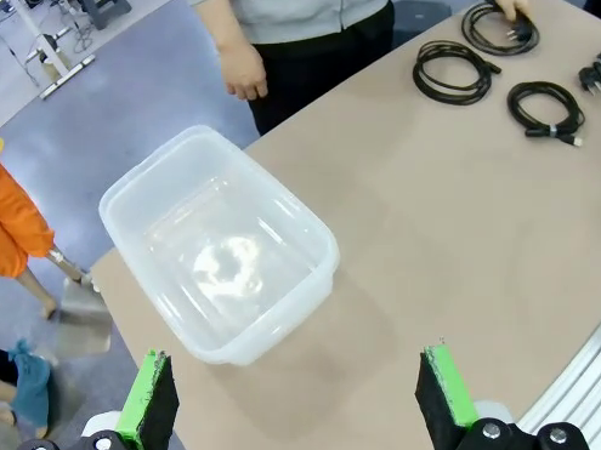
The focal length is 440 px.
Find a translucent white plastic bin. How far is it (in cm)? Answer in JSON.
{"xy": [232, 258], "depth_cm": 63.9}
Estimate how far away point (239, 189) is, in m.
0.687
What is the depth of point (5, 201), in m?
1.337
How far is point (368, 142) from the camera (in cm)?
70.5
